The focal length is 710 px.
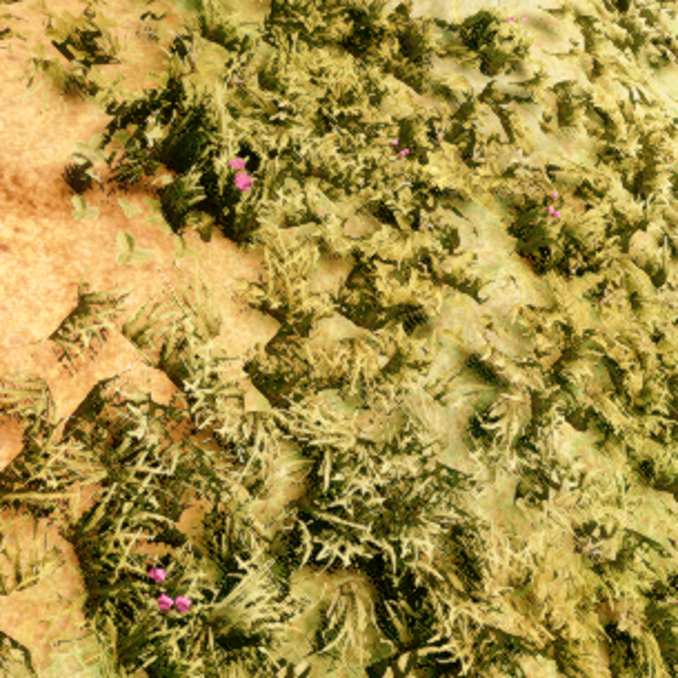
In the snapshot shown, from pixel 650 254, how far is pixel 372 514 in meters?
2.07

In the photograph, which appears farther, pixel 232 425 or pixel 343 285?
pixel 343 285

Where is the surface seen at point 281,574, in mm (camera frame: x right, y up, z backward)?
(-178, -745, -2346)

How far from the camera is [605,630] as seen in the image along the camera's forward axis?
2588mm

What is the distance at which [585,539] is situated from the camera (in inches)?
105

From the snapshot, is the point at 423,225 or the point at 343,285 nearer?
the point at 343,285

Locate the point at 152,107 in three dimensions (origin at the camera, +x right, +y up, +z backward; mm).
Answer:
(-748, 939, -2850)

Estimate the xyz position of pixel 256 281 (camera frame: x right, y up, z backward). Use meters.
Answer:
(-0.32, 0.24, -2.83)

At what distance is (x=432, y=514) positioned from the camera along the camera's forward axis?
8.05 feet

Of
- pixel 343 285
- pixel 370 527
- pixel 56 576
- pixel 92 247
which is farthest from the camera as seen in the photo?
pixel 343 285

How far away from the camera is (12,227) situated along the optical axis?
2.47 metres

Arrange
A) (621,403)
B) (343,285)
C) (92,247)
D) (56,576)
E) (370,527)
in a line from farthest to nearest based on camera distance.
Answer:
(621,403)
(343,285)
(92,247)
(370,527)
(56,576)

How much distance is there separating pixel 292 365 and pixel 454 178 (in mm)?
1376

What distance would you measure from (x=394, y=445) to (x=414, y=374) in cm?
31

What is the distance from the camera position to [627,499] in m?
2.82

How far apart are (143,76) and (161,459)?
1728mm

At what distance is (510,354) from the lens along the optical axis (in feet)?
9.62

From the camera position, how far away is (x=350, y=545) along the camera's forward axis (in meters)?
2.35

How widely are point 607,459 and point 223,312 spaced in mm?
1641

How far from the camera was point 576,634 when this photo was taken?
2525 mm

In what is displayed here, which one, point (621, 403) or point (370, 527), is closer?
point (370, 527)

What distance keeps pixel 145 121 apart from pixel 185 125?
15 centimetres

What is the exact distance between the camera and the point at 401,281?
3036 millimetres
